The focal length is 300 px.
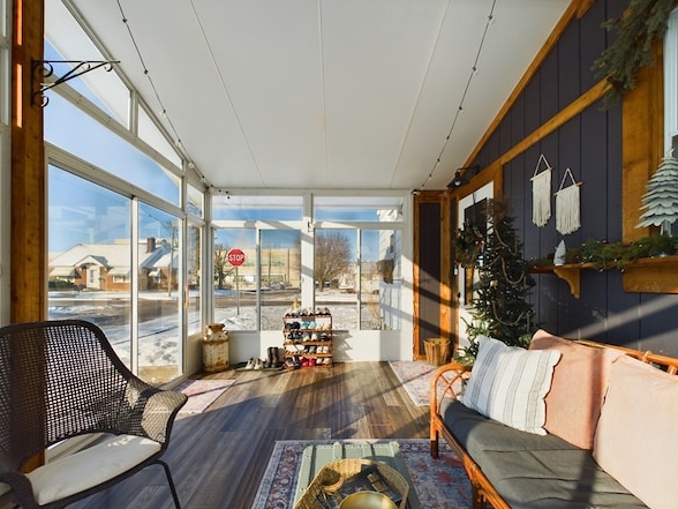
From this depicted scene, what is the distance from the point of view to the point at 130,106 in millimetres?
3154

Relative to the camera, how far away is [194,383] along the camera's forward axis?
390 centimetres

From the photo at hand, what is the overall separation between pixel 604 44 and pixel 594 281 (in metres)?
1.74

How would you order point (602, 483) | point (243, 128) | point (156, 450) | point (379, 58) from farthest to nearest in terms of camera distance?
point (243, 128) > point (379, 58) > point (156, 450) > point (602, 483)

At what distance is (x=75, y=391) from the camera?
183 centimetres

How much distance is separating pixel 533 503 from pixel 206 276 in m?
4.83

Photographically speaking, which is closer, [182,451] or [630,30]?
[630,30]

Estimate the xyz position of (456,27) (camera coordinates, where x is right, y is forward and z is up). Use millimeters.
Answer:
(1020, 2684, 1972)

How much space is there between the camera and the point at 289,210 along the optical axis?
5.14 m

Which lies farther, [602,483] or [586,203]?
[586,203]

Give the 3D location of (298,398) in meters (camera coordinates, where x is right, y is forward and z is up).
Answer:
(-0.46, 3.37, -1.63)

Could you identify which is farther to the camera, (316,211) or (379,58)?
(316,211)

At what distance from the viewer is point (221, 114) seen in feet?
11.6

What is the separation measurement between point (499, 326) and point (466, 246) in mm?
765

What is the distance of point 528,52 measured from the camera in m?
2.93

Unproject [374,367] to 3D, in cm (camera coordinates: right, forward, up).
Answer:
(53, 454, -172)

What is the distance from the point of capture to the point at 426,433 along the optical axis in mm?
2594

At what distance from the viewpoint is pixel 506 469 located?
1.39 m

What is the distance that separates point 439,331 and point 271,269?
9.81 feet

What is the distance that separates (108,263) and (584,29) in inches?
176

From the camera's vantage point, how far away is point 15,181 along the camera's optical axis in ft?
6.47

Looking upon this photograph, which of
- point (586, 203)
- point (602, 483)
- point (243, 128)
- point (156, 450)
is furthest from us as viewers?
point (243, 128)

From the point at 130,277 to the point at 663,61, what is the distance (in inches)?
175
